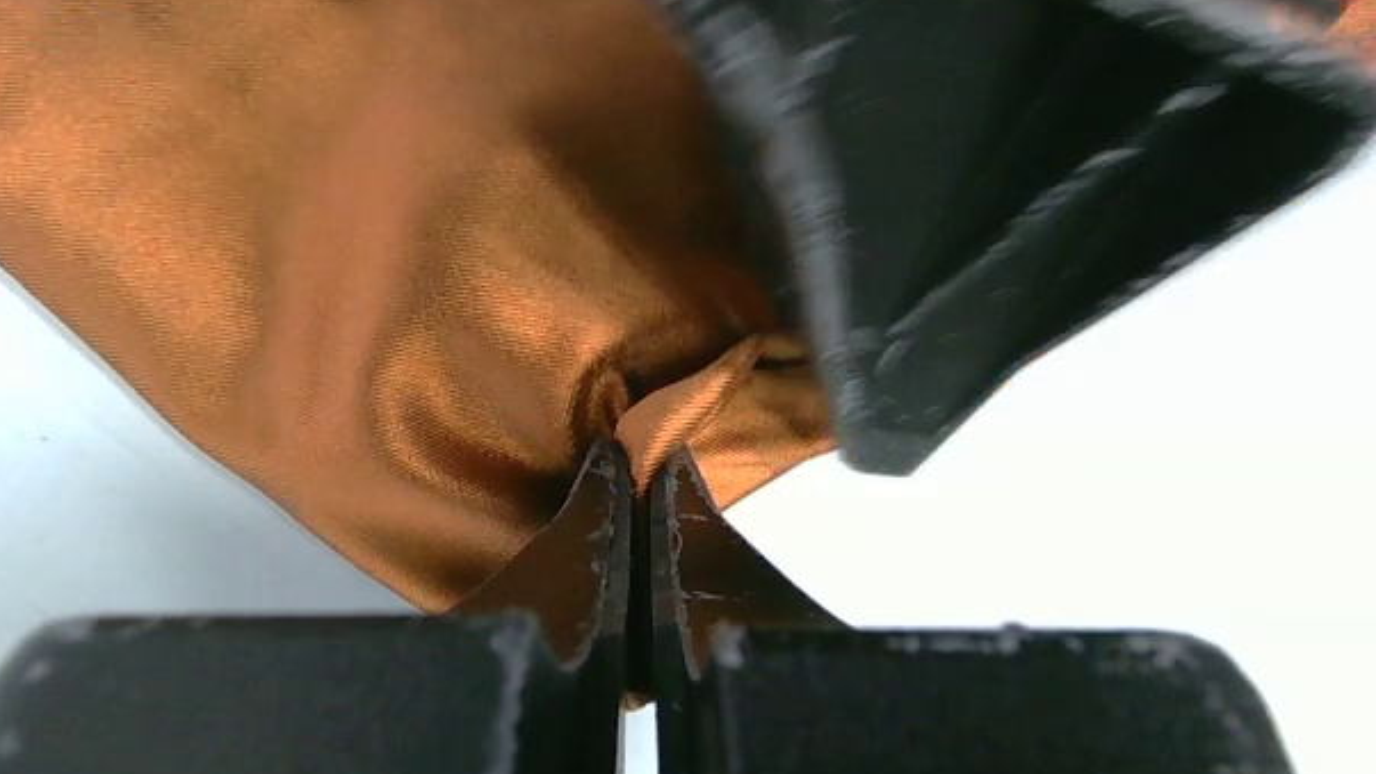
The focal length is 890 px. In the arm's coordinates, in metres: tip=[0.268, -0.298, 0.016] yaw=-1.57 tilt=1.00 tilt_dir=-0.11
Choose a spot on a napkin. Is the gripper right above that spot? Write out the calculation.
Napkin: pixel (329, 192)
Going straight down, the gripper lands at: (634, 464)
Error right in the image ~ -0.052 m
Error up in the image ~ 0.045 m
Image right, in the arm's axes = (cos(yaw), sin(yaw)) = (cos(-1.57), sin(-1.57)) = (0.001, -1.000)
Image up, in the arm's axes = (-sin(yaw), cos(yaw)) = (1.000, 0.001)
Move = error right * image right + error up * image up = -0.052 * (0.001, -1.000) + 0.045 * (1.000, 0.001) = (0.045, 0.052) m
Goal = tip + move = (0.268, -0.298) + (0.045, 0.052) = (0.313, -0.246) m
Distance to move = sqrt(0.045**2 + 0.052**2) = 0.069 m
Lined up (within 0.02 m)? 0.069 >= 0.02, so no
